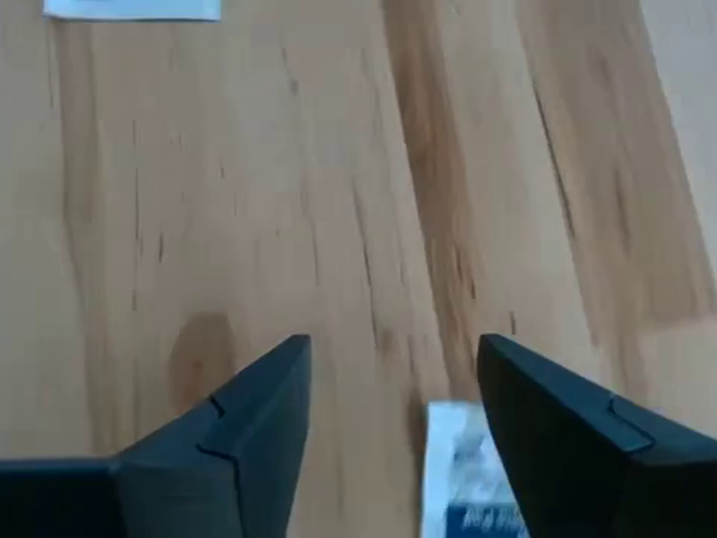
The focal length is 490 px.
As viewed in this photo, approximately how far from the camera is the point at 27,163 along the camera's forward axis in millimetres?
137

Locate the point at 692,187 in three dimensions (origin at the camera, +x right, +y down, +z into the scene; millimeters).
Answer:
(107, -26, 154)

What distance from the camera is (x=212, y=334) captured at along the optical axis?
134mm

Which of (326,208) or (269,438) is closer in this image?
(269,438)

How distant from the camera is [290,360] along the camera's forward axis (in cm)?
8.9

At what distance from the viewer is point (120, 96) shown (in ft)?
0.468

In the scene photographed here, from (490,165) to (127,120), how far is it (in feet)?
0.361

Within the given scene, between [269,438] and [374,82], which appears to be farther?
[374,82]

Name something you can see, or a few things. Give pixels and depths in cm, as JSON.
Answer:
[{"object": "white square packet", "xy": [469, 477], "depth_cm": 13.3}]

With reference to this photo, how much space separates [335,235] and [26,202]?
3.48 inches

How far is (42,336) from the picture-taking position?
0.130 metres

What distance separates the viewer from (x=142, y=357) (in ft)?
0.431

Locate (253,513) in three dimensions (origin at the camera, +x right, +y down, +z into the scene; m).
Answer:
(-0.014, 0.033, 0.065)

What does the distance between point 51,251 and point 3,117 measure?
0.043 m

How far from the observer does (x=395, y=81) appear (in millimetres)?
151

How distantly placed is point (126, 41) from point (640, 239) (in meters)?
0.169

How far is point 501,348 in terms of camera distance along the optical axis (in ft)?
0.311

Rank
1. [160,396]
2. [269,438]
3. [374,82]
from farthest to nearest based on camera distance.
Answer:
1. [374,82]
2. [160,396]
3. [269,438]
